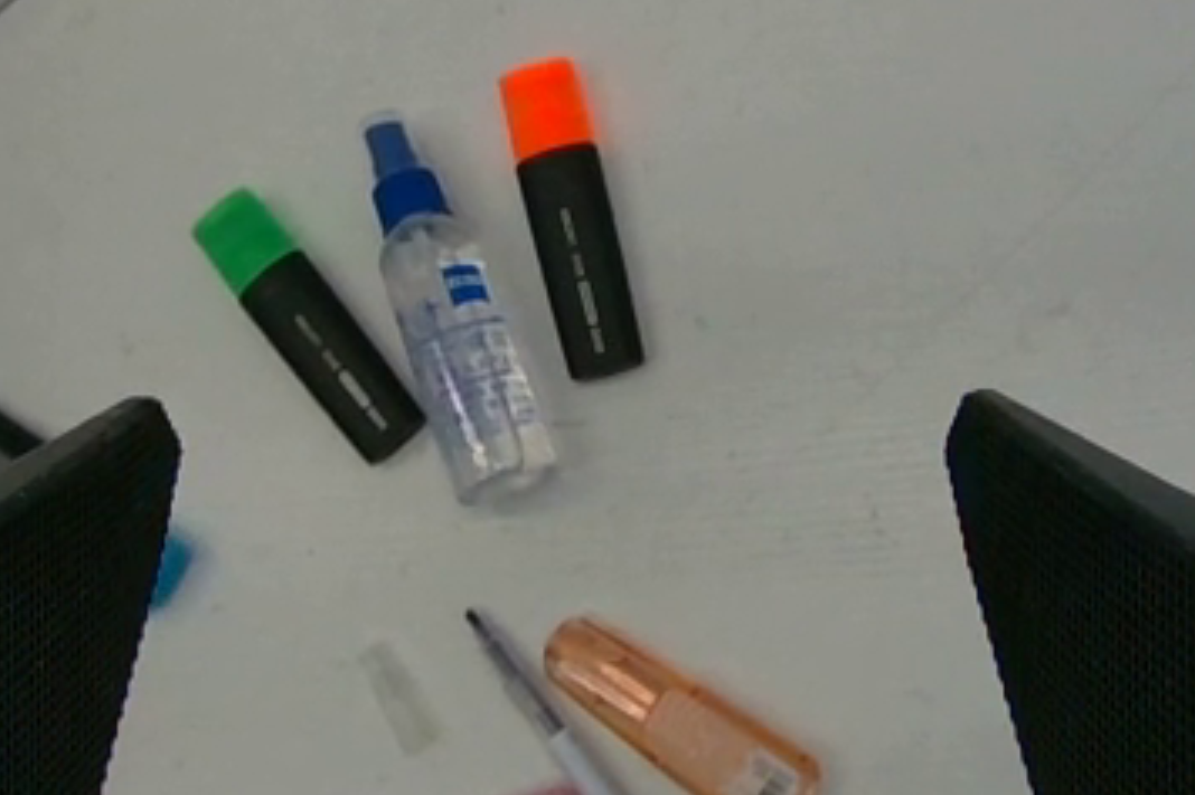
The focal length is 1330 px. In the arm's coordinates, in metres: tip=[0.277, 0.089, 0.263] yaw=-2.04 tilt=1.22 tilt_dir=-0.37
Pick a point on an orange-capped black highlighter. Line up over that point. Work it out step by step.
Orange-capped black highlighter: pixel (579, 219)
Where the gripper would land: (792, 573)
Error right in the picture: about -0.060 m
Error up in the picture: about 0.107 m
Picture right, in the arm's axes = (cos(yaw), sin(yaw)) = (cos(-2.04), sin(-2.04)) = (-0.452, -0.892)
Picture up, in the arm's axes = (-sin(yaw), cos(yaw)) = (0.892, -0.452)
Move = error right * picture right + error up * picture up = -0.060 * (-0.452, -0.892) + 0.107 * (0.892, -0.452) = (0.123, 0.005) m
Target = tip + move = (0.277, 0.089) + (0.123, 0.005) = (0.400, 0.094) m
Length of the move = sqrt(0.123^2 + 0.005^2) = 0.123 m
Lined up before the move (within 0.02 m)? 0.123 >= 0.02, so no
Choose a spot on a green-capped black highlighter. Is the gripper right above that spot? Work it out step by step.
Green-capped black highlighter: pixel (307, 320)
Where the gripper would land: (792, 573)
Error right in the picture: about -0.150 m
Error up in the picture: about 0.080 m
Picture right, in the arm's axes = (cos(yaw), sin(yaw)) = (cos(-2.04), sin(-2.04)) = (-0.452, -0.892)
Picture up, in the arm's axes = (-sin(yaw), cos(yaw)) = (0.892, -0.452)
Move = error right * picture right + error up * picture up = -0.150 * (-0.452, -0.892) + 0.080 * (0.892, -0.452) = (0.139, 0.098) m
Target = tip + move = (0.277, 0.089) + (0.139, 0.098) = (0.416, 0.187) m
Length of the move = sqrt(0.139^2 + 0.098^2) = 0.170 m
Lined up (within 0.02 m)? 0.170 >= 0.02, so no
